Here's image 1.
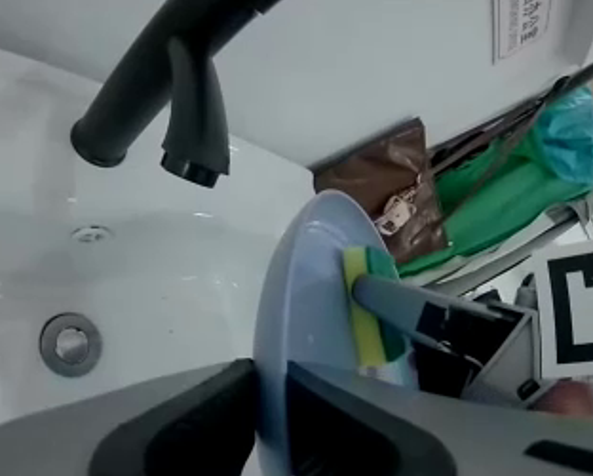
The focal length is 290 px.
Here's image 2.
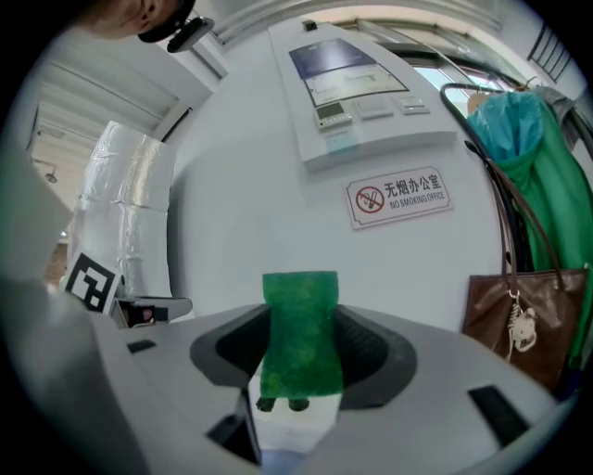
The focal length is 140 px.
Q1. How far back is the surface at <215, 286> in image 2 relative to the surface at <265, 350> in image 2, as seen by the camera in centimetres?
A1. 30.9 centimetres.

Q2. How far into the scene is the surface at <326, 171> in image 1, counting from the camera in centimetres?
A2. 51.7 centimetres.

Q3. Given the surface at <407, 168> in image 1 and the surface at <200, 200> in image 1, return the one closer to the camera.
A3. The surface at <200, 200> in image 1.

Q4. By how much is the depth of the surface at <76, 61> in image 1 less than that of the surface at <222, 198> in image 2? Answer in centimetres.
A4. 25.8 centimetres.

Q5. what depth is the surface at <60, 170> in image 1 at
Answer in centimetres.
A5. 15.7 centimetres.

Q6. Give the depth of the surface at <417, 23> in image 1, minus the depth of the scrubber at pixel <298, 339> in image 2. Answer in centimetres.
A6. 18.2 centimetres.

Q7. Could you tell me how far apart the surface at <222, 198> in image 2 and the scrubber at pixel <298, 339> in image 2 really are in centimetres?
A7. 49.0 centimetres.

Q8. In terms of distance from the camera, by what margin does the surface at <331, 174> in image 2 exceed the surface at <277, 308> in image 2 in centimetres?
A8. 22.7 centimetres.

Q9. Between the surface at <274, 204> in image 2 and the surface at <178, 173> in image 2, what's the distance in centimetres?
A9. 71.0 centimetres.

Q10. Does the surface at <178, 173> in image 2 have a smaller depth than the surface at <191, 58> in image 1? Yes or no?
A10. No.

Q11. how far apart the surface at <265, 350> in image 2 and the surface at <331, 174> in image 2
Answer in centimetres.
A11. 36.2 centimetres.

